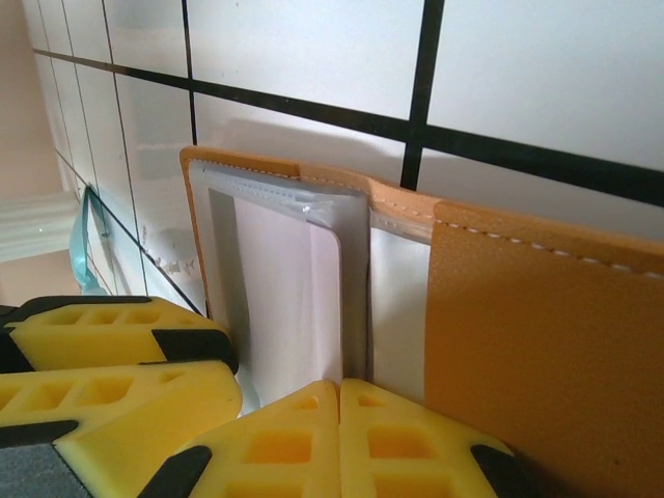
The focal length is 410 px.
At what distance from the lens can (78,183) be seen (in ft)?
1.26

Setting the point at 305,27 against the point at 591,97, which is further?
the point at 305,27

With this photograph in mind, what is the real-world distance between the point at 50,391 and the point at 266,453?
5.9 cm

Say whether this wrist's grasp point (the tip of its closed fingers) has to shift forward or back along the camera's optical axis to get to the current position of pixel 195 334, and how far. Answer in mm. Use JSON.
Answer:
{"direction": "forward", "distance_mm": 33}

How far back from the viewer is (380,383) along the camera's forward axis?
0.09 m

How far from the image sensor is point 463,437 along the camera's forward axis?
0.07 meters

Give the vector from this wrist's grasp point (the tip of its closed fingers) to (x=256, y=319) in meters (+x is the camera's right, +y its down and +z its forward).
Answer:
(-0.023, -0.016, 0.020)

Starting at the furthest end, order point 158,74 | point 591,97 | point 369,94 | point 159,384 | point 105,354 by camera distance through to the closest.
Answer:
point 158,74
point 105,354
point 159,384
point 369,94
point 591,97

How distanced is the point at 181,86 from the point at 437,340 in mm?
130

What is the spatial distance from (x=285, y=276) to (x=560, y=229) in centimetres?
5.8

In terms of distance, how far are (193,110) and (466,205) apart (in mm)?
116

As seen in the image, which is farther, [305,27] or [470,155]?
[305,27]

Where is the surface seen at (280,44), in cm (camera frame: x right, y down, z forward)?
(-1.2, -4.9, 9.6)

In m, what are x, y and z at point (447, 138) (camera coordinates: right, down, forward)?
(0.019, -0.019, 0.067)

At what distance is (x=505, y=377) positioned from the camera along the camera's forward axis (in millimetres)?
60

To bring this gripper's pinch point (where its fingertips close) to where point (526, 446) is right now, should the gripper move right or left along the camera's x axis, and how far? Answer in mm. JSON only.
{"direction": "right", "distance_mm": 27}

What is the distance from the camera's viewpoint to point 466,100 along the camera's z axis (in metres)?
0.06

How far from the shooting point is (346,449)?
2.46 inches

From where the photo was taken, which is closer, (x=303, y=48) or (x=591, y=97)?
(x=591, y=97)

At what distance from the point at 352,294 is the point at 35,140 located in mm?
556

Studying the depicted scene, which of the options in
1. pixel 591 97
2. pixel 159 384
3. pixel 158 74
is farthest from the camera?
pixel 158 74

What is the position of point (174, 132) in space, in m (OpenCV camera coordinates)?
(-0.062, -0.048, 0.161)

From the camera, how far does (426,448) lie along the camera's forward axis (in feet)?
0.22

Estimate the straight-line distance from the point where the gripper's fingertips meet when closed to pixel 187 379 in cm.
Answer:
3.9

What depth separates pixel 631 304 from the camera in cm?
4.7

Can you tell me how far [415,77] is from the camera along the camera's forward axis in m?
0.07

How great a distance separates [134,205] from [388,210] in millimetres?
209
